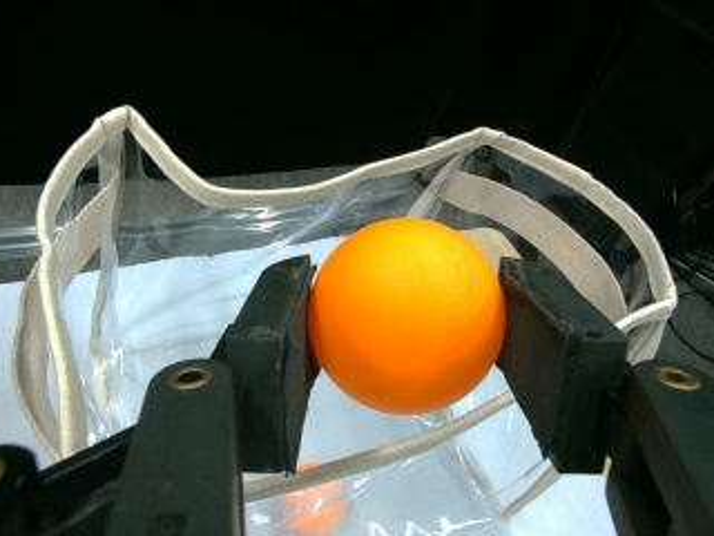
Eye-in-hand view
What is the distance between the camera and pixel column 487, row 164? Report lengths in millimetres. Use a full sentence.
Pixel column 487, row 164 is at a depth of 296 millimeters.
At what distance from the camera does pixel column 208, row 25 appear? Report lengths in millimetres. Use a full sentence.
Pixel column 208, row 25 lies at roughly 942 millimeters from the camera.
With pixel column 320, row 414 as zero, what's the depth of pixel column 56, row 70? Report lengths in millimetres. Use a full sentence.
Relative to pixel column 320, row 414, pixel column 56, row 70 is further back by 561 millimeters.
Now find how far pixel column 487, row 164 is from pixel column 110, row 324. Report lengths in millimetres. Use a full sentence.
Between pixel column 110, row 324 and pixel column 487, row 164, the distance is 282 millimeters.
Is pixel column 498, row 427 located more distant from the camera compared to pixel column 157, row 193? (Y/N)
Y
Give the depth of pixel column 110, row 324 relative to the camera. Report lengths in millimetres. Use a full sentence.
Pixel column 110, row 324 is at a depth of 348 millimeters.
